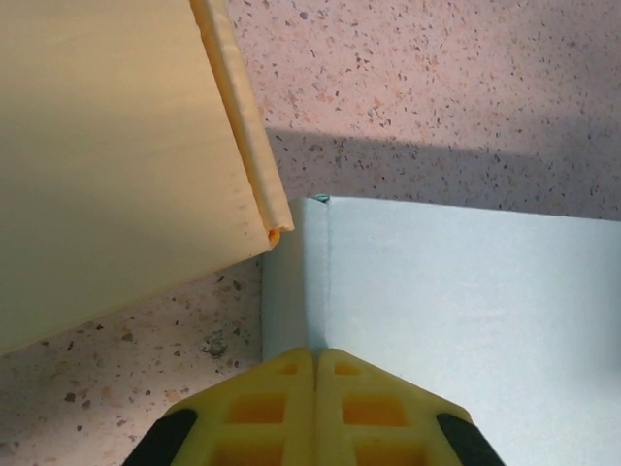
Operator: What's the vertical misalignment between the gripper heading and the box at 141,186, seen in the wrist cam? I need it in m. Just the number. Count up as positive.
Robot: 0.047
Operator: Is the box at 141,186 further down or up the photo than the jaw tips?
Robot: up
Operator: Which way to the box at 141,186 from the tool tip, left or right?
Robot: left
